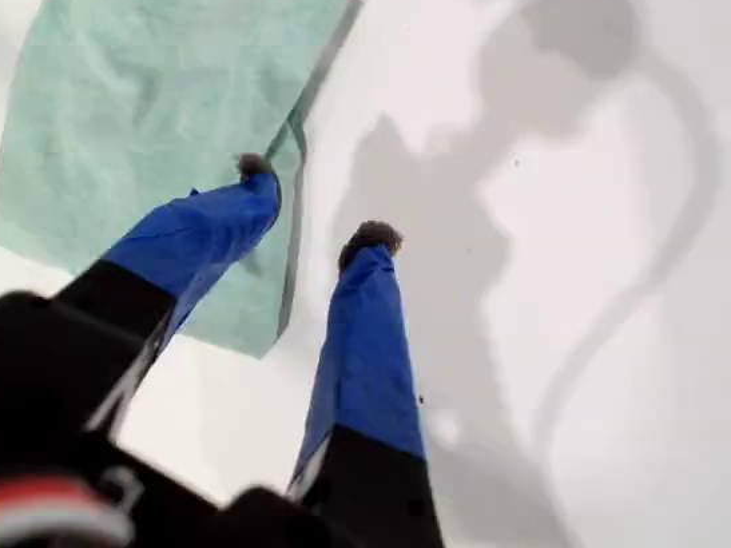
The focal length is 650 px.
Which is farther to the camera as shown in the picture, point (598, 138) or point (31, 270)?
point (31, 270)

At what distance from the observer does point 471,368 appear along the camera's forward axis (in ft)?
0.906

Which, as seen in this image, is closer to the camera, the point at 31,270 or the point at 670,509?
the point at 670,509

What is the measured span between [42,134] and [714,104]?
1.000 ft

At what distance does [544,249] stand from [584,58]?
71mm

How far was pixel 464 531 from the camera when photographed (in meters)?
0.284

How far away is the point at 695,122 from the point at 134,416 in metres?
0.294

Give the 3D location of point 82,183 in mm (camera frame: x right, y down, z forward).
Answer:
(-145, -46, 332)

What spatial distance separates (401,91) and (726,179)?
0.408ft

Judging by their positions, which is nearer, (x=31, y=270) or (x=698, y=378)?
(x=698, y=378)

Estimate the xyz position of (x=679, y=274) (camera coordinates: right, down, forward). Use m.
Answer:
(0.113, 0.000, 0.242)

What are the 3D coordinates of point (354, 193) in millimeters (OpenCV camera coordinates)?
(-5, -36, 291)

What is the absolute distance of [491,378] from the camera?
0.896ft

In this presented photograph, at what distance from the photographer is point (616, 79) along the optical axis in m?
0.238

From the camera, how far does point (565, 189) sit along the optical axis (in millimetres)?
253

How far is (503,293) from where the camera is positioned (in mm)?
267

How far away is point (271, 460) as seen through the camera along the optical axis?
31.9 cm

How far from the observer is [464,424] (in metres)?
0.280

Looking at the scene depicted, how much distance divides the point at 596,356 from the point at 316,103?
0.157 meters

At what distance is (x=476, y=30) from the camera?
254 millimetres

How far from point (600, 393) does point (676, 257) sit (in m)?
0.058
